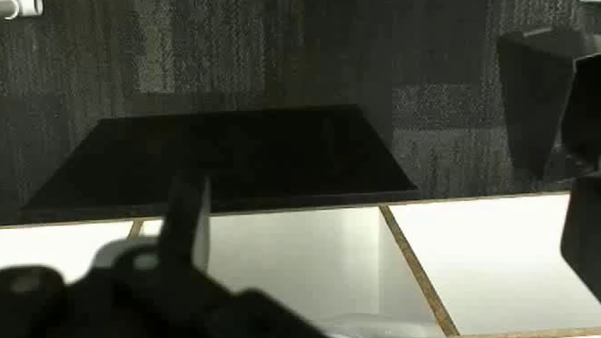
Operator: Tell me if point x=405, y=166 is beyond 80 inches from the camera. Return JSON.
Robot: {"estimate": false}
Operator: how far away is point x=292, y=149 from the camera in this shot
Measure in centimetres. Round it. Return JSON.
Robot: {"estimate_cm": 102}
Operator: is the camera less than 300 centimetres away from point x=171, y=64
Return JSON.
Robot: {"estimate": true}
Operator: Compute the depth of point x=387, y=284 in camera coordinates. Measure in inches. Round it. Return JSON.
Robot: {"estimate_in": 30}
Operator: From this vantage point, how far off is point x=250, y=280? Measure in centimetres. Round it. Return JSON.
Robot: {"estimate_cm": 83}
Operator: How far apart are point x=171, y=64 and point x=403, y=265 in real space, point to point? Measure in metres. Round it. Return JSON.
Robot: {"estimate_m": 0.71}
